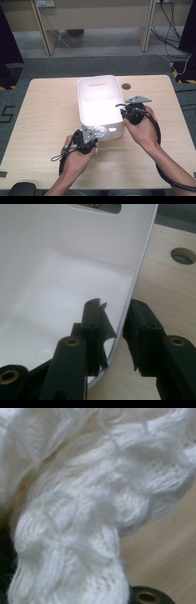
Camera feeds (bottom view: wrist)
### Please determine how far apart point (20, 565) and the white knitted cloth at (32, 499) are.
1.8 cm

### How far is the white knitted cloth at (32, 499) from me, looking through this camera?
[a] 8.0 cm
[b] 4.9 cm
a

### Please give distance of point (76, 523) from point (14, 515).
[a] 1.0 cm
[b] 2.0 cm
b

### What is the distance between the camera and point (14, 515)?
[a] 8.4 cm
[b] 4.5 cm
a

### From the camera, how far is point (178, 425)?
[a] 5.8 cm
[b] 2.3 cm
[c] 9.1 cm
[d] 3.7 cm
c

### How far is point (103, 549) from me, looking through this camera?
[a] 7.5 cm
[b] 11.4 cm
a

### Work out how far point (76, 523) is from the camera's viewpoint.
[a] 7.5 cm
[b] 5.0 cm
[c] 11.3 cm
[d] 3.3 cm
a

